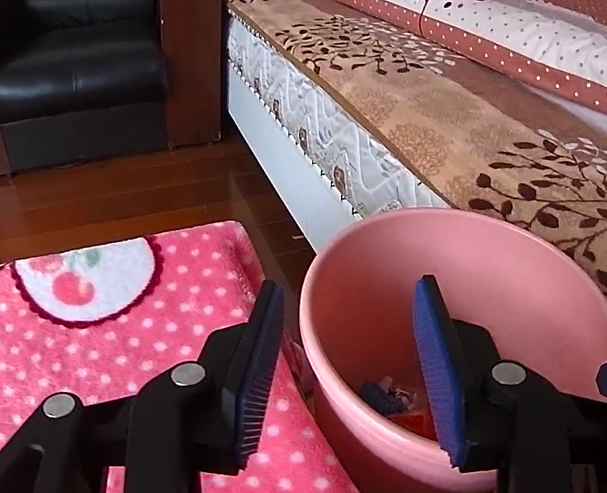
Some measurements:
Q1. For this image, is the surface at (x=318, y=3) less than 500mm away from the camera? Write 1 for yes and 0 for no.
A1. 0

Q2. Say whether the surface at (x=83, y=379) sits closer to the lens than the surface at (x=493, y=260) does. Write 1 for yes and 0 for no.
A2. 1

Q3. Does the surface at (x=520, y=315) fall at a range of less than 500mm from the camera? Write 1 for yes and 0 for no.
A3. 1

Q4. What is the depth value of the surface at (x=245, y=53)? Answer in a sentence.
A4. Seen from the camera, the surface at (x=245, y=53) lies at a depth of 1094mm.

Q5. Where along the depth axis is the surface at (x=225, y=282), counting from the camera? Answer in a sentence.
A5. The surface at (x=225, y=282) lies at roughly 313mm from the camera.

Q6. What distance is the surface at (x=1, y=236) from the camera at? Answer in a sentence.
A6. The surface at (x=1, y=236) sits 1038mm from the camera.

